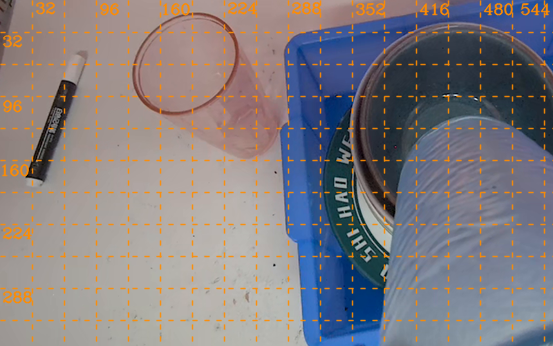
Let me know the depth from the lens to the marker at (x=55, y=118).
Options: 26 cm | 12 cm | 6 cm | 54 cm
54 cm
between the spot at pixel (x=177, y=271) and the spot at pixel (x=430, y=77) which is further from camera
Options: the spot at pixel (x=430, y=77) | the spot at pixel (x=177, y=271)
the spot at pixel (x=177, y=271)
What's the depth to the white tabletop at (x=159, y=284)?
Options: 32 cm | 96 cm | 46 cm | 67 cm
46 cm
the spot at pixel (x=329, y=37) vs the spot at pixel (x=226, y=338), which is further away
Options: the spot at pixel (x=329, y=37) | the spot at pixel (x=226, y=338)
the spot at pixel (x=226, y=338)
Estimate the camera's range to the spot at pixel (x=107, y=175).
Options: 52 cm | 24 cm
52 cm
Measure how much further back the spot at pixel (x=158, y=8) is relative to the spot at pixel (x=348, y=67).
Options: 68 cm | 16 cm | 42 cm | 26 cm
16 cm
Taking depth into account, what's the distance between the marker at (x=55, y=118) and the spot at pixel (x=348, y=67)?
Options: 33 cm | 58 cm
33 cm
